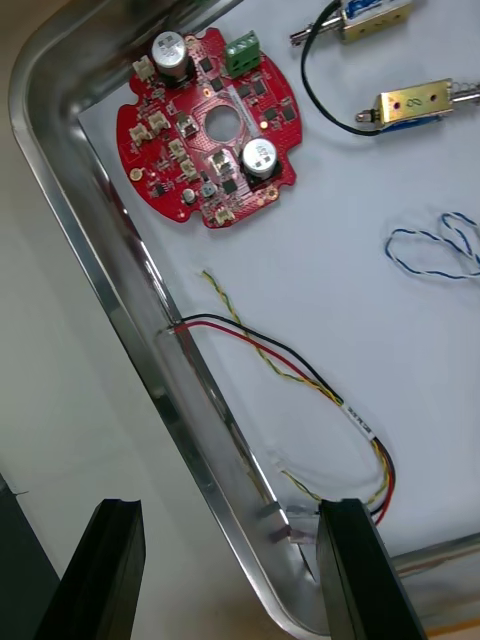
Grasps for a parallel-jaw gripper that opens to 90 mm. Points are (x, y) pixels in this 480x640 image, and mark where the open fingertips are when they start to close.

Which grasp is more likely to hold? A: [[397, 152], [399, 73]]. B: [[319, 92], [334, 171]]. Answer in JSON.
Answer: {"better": "A", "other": "slips"}

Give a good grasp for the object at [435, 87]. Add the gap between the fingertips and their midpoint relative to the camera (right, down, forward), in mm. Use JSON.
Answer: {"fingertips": [[382, 73], [395, 156]], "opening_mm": 37, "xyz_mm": [73, -94, 180]}

